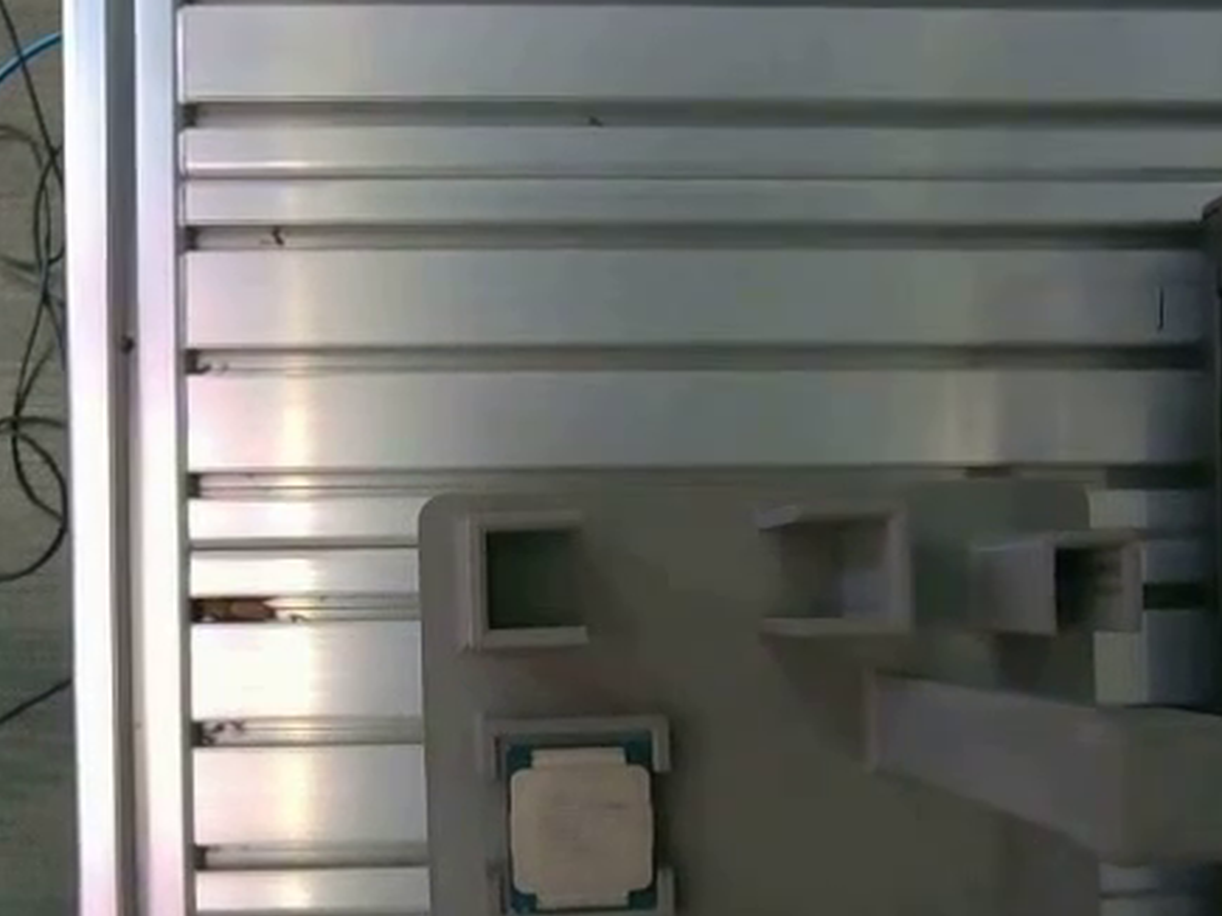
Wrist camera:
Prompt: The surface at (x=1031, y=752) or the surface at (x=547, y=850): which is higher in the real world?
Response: The surface at (x=1031, y=752).

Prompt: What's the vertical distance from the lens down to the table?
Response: About 36 cm.

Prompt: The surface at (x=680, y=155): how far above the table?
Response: About 0 cm.

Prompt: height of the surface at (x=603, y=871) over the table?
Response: About 2 cm.

